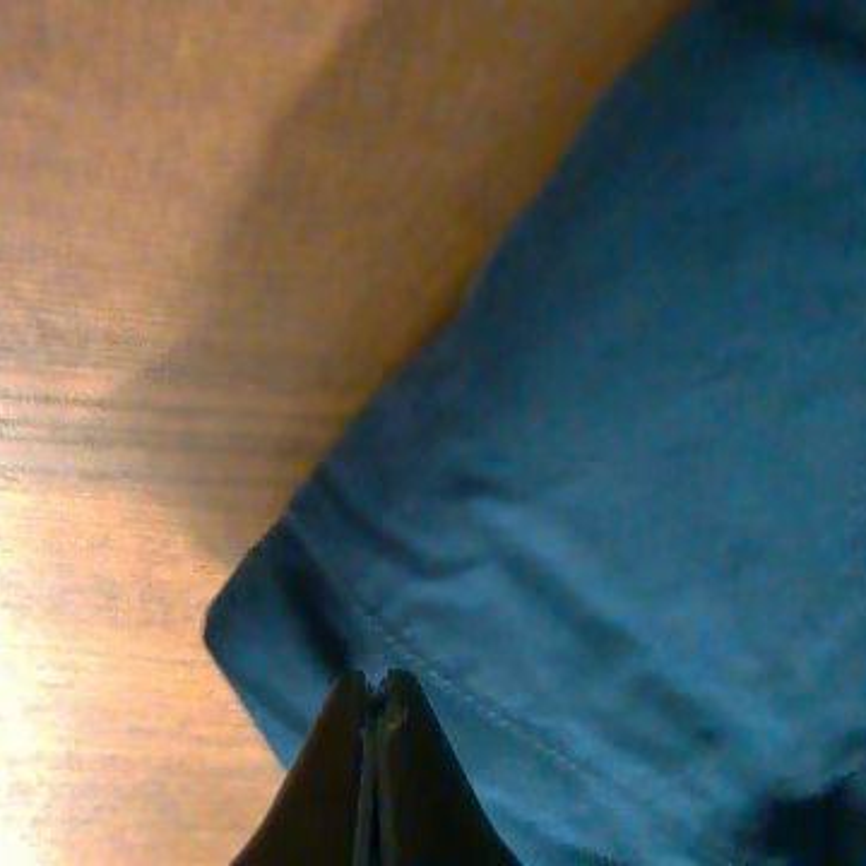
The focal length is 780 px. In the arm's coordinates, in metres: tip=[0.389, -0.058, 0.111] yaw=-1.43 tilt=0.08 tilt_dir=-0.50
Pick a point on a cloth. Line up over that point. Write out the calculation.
Cloth: pixel (727, 513)
Where the gripper would land: (359, 387)
Error right in the image ≈ 0.101 m
Error up in the image ≈ -0.034 m
Image right, in the arm's axes = (cos(yaw), sin(yaw)) = (cos(-1.43), sin(-1.43)) = (0.140, -0.990)
Image up, in the arm's axes = (-sin(yaw), cos(yaw)) = (0.990, 0.140)
Move = error right × image right + error up × image up = 0.101 × (0.140, -0.990) + (-0.034) × (0.990, 0.140) = (-0.020, -0.105) m
Target = tip + move = (0.389, -0.058) + (-0.020, -0.105) = (0.369, -0.163) m
Length of the move = √((-0.020)² + (-0.105)²) = 0.107 m
Lined up to begin with (within 0.02 m)? 0.107 ≥ 0.02, so no
